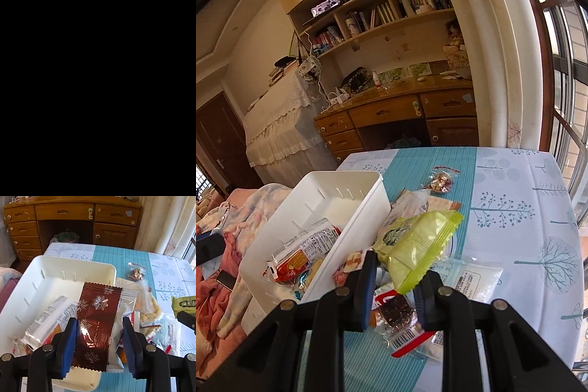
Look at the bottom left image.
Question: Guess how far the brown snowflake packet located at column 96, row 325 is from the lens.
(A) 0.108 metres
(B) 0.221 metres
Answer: A

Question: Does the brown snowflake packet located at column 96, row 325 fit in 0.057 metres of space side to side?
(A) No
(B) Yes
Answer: B

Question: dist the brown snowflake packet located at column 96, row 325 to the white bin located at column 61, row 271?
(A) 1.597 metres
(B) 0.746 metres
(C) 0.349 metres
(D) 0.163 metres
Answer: C

